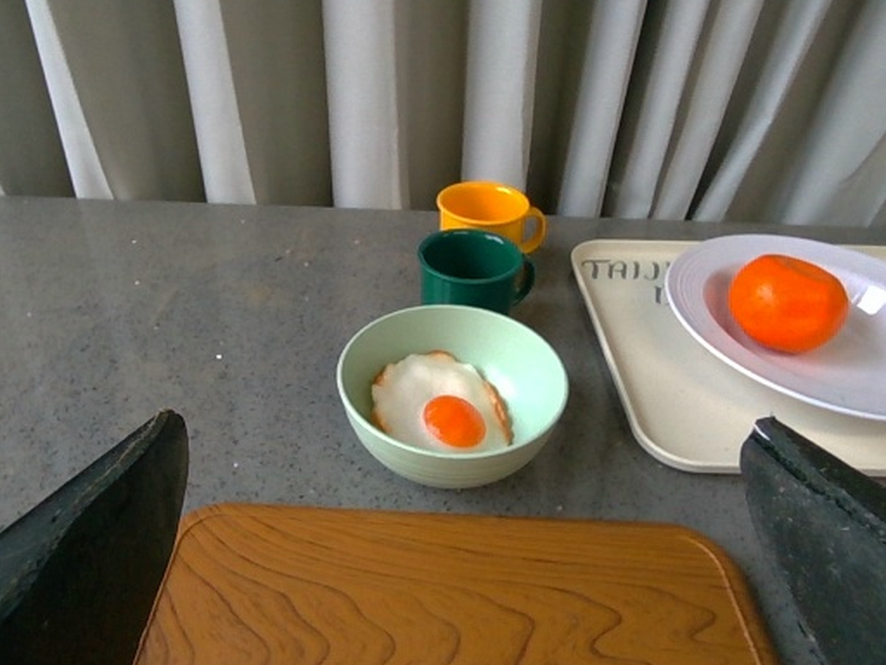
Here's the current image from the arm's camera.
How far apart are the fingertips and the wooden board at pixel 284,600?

0.258 metres

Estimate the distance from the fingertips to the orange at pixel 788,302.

0.449 metres

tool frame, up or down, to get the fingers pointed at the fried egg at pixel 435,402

down

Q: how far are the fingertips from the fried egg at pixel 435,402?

0.317 metres

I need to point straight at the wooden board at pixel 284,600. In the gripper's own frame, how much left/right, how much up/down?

left: 0.061 metres, then down: 0.216 metres

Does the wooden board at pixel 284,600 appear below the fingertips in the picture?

yes

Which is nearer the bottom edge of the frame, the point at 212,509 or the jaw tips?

the point at 212,509

